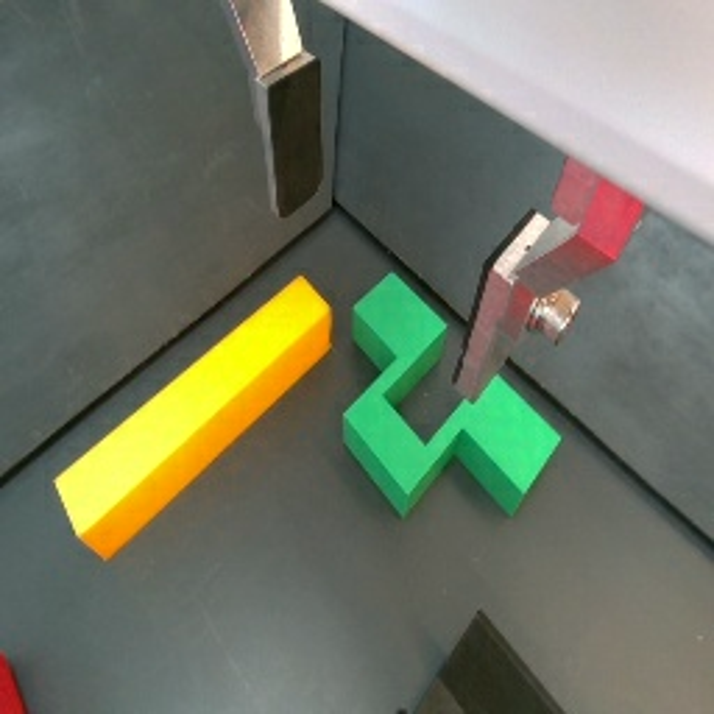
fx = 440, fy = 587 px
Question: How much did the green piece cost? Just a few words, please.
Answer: Can't tell from the photo.

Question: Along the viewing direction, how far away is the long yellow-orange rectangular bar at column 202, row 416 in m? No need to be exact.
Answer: 0.29

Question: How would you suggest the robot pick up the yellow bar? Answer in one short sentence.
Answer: Grip it across its narrow width near the middle so it stays balanced.

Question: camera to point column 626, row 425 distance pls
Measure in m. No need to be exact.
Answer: 0.31

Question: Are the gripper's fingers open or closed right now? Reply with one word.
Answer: Open

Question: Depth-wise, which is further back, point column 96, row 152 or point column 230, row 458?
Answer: point column 230, row 458

